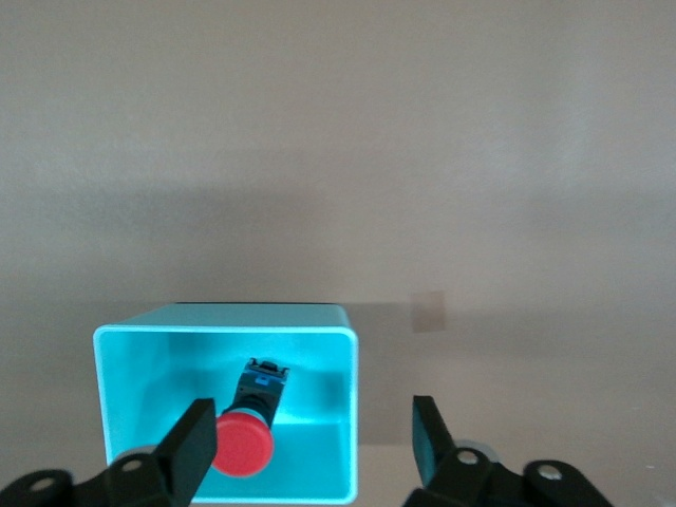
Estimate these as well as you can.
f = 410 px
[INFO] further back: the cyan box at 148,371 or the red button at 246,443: The cyan box
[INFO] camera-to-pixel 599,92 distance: 0.257 m
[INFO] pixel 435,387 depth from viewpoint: 0.294 m
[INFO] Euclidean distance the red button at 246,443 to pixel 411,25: 0.261 m
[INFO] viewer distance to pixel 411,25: 0.251 m
